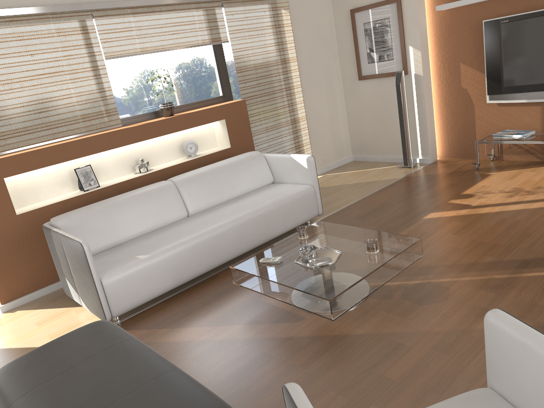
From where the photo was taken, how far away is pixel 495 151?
17.0 feet

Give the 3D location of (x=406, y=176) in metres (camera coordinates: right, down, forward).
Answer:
(1.57, -0.32, 5.50)

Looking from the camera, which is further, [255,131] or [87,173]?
[255,131]

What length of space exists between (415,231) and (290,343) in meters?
1.73

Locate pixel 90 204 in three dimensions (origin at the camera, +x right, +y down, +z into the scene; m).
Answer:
(-1.49, 0.01, 3.86)

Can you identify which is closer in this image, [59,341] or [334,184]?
[59,341]

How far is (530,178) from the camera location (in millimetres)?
4650

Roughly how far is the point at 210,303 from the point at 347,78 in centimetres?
413

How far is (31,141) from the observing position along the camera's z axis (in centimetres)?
395

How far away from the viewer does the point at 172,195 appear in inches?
163

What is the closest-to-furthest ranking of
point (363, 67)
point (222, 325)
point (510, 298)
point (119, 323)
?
point (510, 298)
point (222, 325)
point (119, 323)
point (363, 67)

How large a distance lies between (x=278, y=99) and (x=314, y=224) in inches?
99.5

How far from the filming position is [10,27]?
377 cm

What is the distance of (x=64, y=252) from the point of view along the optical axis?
343 centimetres

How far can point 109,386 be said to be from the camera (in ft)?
6.65

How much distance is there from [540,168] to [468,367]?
3.43 meters

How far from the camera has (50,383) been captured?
7.01 ft

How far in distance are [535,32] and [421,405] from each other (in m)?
4.19

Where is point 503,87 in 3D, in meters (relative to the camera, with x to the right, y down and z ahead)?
(2.50, -1.26, 5.09)

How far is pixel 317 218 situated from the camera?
4664mm

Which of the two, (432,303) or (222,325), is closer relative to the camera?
(432,303)

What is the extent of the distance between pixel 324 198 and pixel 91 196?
2423 millimetres

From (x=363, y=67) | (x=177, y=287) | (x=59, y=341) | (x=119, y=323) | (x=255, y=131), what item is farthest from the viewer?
(x=363, y=67)
